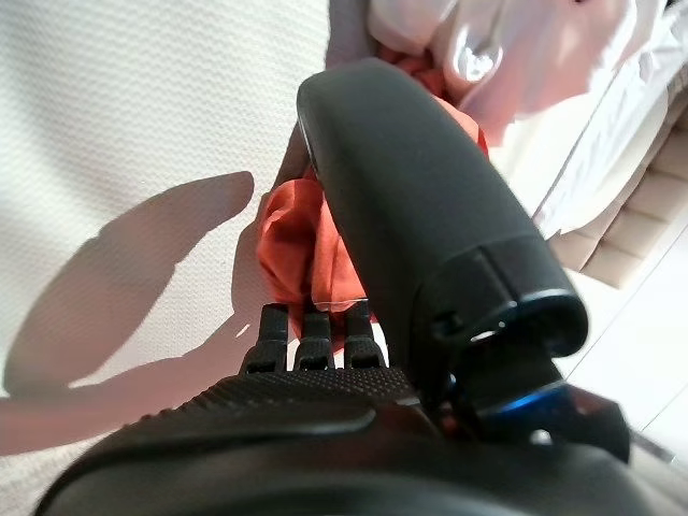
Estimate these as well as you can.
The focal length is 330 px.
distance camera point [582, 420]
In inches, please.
1.9 in
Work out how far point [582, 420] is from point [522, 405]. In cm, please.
0.9 cm
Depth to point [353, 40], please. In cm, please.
16.6 cm
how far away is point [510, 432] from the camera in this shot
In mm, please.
48 mm
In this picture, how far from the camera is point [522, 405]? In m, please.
0.048 m
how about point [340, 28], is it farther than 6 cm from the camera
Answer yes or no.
yes
